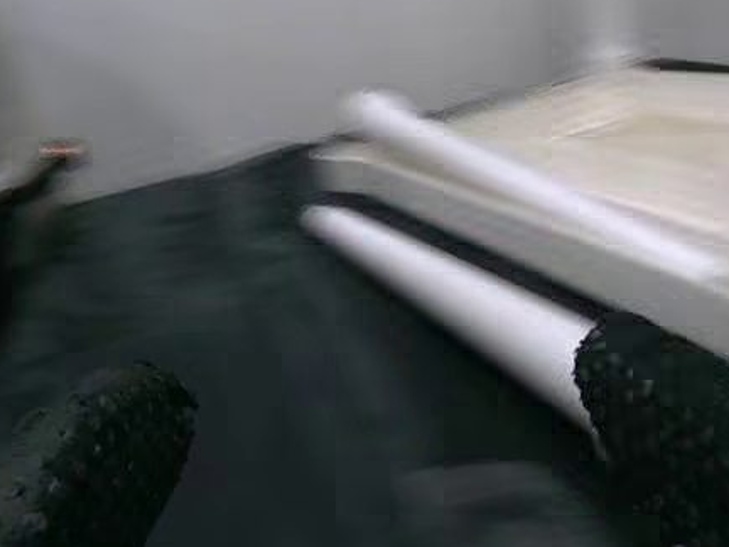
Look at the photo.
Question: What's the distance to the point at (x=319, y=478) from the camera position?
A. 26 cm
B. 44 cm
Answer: A.

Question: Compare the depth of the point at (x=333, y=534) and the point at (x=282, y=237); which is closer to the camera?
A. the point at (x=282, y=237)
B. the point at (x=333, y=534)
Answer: B.

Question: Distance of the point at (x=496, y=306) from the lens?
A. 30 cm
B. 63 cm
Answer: A.

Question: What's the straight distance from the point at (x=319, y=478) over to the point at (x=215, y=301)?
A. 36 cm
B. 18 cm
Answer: B.

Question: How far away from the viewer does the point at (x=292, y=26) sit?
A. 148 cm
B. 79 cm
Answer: B.

